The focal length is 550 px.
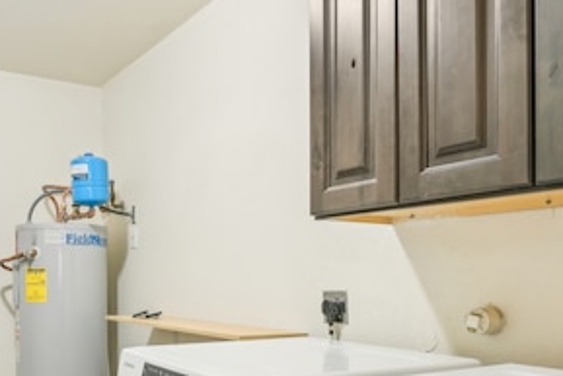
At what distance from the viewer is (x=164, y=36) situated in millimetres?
3055

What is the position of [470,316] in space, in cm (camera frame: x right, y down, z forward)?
(48, 34, 152)

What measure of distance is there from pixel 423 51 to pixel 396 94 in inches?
4.1

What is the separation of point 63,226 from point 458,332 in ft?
6.79

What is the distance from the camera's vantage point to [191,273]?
8.81 ft

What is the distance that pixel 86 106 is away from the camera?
143 inches

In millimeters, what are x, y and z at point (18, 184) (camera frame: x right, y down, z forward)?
(-1659, -32, 3233)

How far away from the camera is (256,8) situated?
95.7 inches

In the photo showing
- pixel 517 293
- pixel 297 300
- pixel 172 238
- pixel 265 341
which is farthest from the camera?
pixel 172 238

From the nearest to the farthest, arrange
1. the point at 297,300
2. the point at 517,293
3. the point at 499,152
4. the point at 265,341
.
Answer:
1. the point at 499,152
2. the point at 517,293
3. the point at 265,341
4. the point at 297,300

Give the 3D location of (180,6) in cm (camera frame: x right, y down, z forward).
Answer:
(-51, -88, 274)

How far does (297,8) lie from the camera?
2222mm

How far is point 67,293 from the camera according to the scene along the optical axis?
2.77 metres

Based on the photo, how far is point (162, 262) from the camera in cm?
293

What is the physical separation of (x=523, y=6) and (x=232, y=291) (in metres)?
1.62

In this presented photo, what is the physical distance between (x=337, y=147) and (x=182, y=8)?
1.60 m

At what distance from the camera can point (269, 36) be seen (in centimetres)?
234

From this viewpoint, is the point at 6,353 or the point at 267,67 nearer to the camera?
the point at 267,67

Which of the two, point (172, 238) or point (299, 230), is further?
point (172, 238)

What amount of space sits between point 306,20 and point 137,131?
147 centimetres

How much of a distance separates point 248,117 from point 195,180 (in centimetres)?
49

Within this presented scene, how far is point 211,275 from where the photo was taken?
8.36 ft

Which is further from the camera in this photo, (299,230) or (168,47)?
(168,47)
